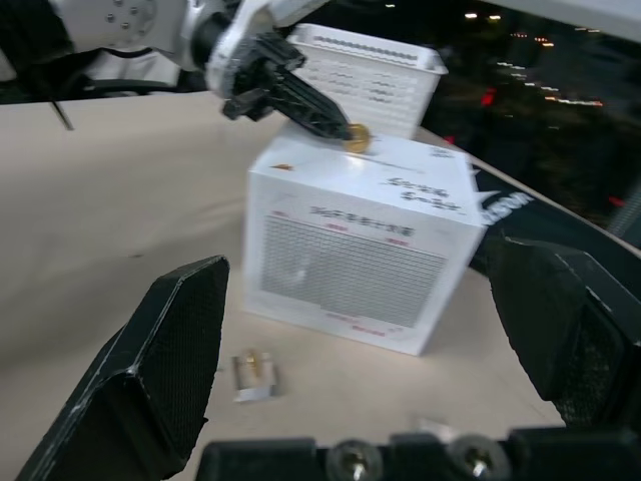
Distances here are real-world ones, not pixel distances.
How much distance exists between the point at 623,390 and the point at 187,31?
0.34 meters

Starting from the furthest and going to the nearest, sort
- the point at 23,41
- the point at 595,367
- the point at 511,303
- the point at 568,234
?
the point at 568,234
the point at 23,41
the point at 511,303
the point at 595,367

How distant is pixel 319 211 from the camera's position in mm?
283

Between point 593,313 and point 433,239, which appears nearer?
point 593,313

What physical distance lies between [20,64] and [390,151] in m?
0.27

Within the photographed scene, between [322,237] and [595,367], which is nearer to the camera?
[595,367]

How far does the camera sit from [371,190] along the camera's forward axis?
284mm

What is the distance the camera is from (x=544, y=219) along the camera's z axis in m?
0.54

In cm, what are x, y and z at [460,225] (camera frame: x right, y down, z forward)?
(9.8, -1.0, 27.2)

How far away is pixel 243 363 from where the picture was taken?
0.31 m

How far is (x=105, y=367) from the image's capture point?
60 millimetres

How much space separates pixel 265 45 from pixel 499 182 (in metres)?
0.43

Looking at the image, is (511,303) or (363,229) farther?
(363,229)

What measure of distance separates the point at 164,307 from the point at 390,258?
0.24m

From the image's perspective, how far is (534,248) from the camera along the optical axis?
8.2 cm

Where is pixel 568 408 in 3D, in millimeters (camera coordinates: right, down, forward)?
(45, 30, 70)

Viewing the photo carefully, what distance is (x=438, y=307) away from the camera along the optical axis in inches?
12.33

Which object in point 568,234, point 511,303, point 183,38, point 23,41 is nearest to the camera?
point 511,303

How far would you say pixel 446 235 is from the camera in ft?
0.91

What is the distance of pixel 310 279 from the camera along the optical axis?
12.58 inches

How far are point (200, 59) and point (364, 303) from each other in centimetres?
23.6

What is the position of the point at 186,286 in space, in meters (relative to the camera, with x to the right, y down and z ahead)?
(-0.027, 0.009, 0.079)
